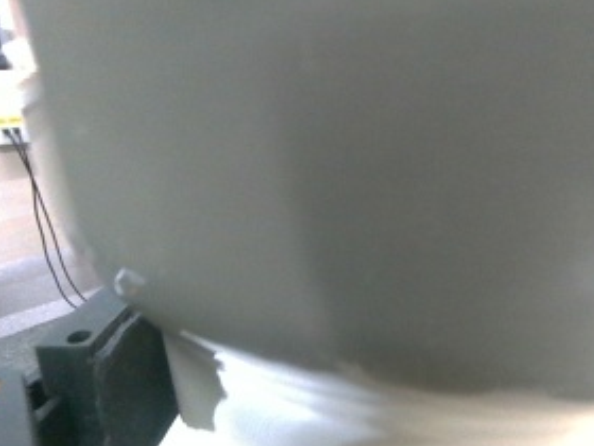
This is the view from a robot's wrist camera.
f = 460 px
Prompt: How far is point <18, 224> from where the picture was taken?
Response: Around 1.41 m.

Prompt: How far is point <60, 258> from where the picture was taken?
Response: Around 1.54 m.

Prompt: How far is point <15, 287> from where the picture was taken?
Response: Around 1.50 m.

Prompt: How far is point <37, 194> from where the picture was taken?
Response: Around 1.40 m.

